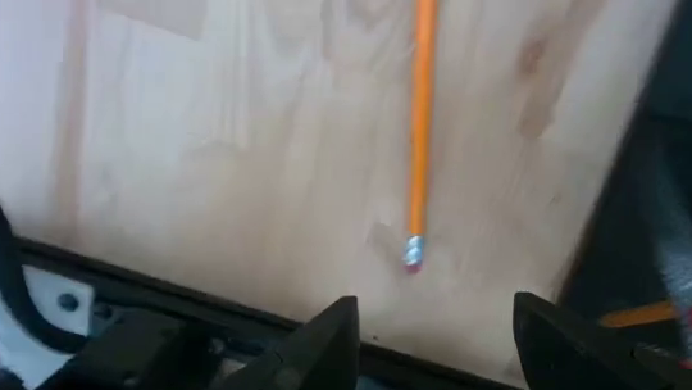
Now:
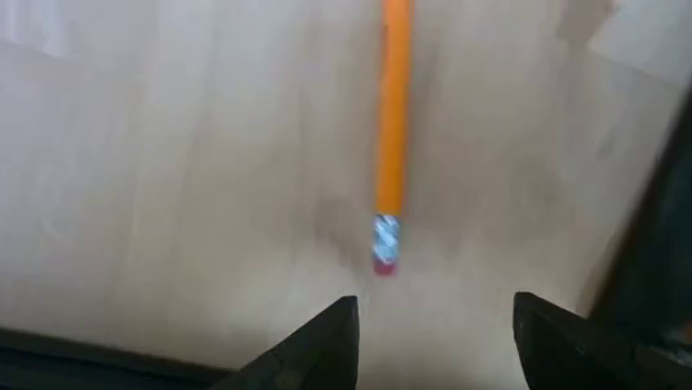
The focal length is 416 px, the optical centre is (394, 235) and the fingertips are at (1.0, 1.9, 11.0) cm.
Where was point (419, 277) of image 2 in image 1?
[436, 276]
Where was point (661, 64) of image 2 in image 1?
[588, 153]
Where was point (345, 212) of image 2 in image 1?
[389, 233]
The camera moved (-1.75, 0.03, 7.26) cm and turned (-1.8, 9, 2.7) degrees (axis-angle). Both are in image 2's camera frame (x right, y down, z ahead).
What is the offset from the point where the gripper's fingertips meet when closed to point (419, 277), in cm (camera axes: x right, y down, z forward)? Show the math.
In image 1: (436, 276)
Lens distortion: small
With the camera's turn undone = (436, 276) rotated by (1.8, -9, -2.7) degrees = (372, 262)
Shift in x = 372 - 419 = -47 px
Pixels from centre = 372 - 394 = -22 px
Depth = (focal length · move right - pixels from centre · move ahead) / shift = (416 · (-1.75) - (-22) · 7.26) / (-47) = (-728 - (-159.72)) / (-47) = -568.28 / (-47) = 12.1 cm
Right of the camera = (x - centre x) · depth / focal length = (419 - 394) · 12.1 / 416 = 0.7 cm
Down from the camera = (y - centre y) · depth / focal length = (277 - 235) · 12.1 / 416 = 1.2 cm
Offset = (right, down, depth) - fingertips = (0.7, 1.2, 12.1) - (1.0, 1.9, 11.0) = (-0.3, -0.7, 1.1) cm
Between the fingers? maybe
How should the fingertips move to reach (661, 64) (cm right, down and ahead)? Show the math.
In image 1: (588, 153)
Lens distortion: small
With the camera's turn undone = (588, 153) rotated by (1.8, -9, -2.7) degrees = (510, 137)
Shift in x = 510 - 661 = -151 px
Pixels from centre = 510 - 394 = 116 px
Depth = (focal length · move right - pixels from centre · move ahead) / shift = (416 · (-1.75) - 116 · 7.26) / (-151) = (-728 - 842.16) / (-151) = -1570.16 / (-151) = 10.4 cm
Right of the camera = (x - centre x) · depth / focal length = (661 - 394) · 10.4 / 416 = 6.7 cm
Down from the camera = (y - centre y) · depth / focal length = (64 - 235) · 10.4 / 416 = -4.3 cm
Offset = (right, down, depth) - fingertips = (6.7, -4.3, 10.4) - (1.0, 1.9, 11.0) = (5.7, -6.2, -0.6) cm
Between the fingers? no
